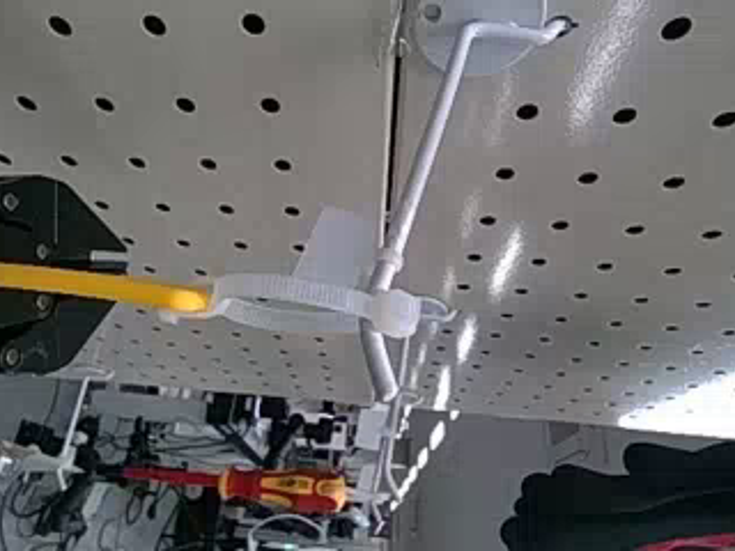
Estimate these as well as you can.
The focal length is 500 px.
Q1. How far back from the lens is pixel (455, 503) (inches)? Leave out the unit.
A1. 132.8

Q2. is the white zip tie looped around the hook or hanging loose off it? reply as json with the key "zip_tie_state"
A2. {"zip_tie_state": "looped around the hook"}

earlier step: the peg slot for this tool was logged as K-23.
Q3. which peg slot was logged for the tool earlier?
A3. K-23

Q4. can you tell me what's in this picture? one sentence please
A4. a white pegboard with metal hooks, one with a white zip tie looped on it, plus a red and yellow screwdriver, a clutter of cables and some black items in the background.

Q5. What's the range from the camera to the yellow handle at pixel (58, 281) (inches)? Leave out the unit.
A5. 3.7

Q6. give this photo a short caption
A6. tools and hooks at a white pegboard

